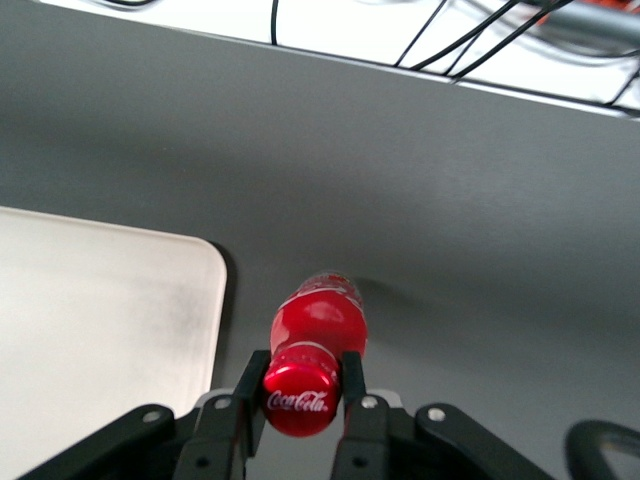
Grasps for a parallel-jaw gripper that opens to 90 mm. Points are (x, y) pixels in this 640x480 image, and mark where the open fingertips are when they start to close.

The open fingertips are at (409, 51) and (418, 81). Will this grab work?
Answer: No

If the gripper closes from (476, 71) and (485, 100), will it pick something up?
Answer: No

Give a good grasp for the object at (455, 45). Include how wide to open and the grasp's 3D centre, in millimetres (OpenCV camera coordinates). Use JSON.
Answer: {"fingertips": [[440, 40], [451, 69]], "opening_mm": 28, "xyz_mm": [111, -170, 351]}

